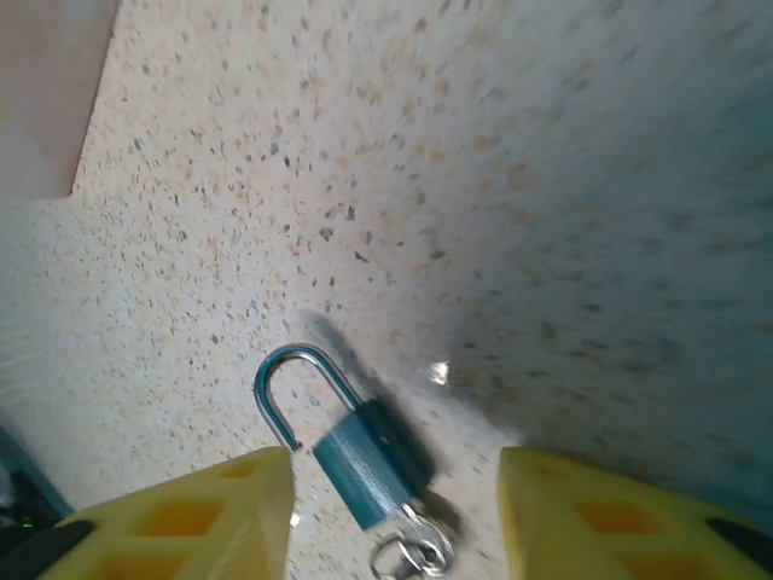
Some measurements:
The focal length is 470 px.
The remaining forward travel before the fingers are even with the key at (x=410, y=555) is 0.9 centimetres.
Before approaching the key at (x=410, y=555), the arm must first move 0.4 centimetres to the right and 3.9 centimetres down.
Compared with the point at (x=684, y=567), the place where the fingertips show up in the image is higher.
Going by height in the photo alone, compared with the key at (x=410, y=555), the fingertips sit higher.
